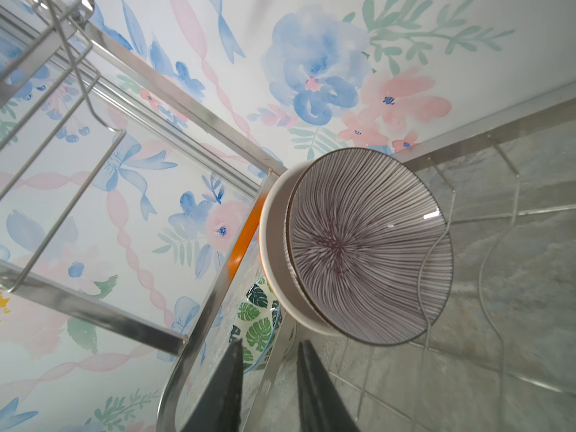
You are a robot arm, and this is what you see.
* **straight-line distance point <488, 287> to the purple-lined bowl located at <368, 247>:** 8.2cm
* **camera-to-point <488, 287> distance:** 18.1cm
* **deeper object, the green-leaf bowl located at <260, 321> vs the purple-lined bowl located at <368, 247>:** The green-leaf bowl
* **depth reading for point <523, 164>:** 20.3cm
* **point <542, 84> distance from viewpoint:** 23.3cm
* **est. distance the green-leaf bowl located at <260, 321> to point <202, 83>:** 39.6cm
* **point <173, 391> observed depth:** 16.5cm
